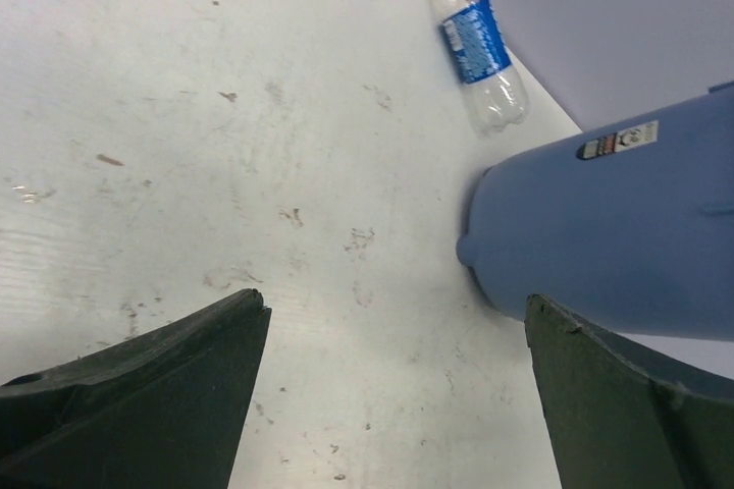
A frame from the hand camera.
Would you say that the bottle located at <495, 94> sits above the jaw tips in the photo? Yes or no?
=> Yes
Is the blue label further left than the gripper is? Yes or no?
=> No
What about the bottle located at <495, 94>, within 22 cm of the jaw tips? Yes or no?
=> No
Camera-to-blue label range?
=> Roughly 47.3 cm
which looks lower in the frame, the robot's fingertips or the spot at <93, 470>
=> The spot at <93, 470>
